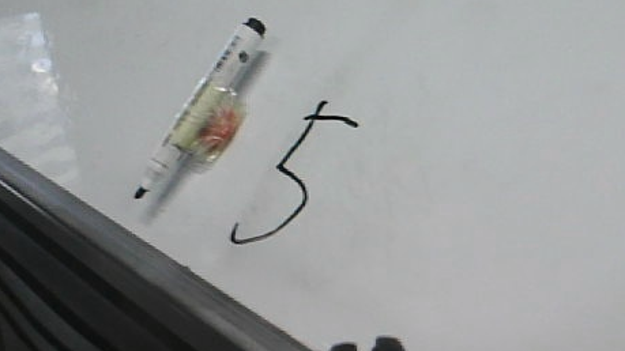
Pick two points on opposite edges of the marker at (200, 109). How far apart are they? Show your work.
Physical span ≈ 13.5 cm
Edge pixels: (144, 195), (259, 20)
Apparent span = √((259 − 144)² + (195 − 20)²) = 209 px
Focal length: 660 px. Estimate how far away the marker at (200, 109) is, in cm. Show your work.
Distance from the camera = focal length × physical span / apparent span = 660 × 13.5 / 209 = 42.6 cm
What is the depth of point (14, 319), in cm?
66.4
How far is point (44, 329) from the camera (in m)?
0.609
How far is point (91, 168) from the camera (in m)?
0.475
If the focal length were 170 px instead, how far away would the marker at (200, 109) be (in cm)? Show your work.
Distance from the camera = focal length × physical span / apparent span = 170 × 13.5 / 209 = 11.0 cm
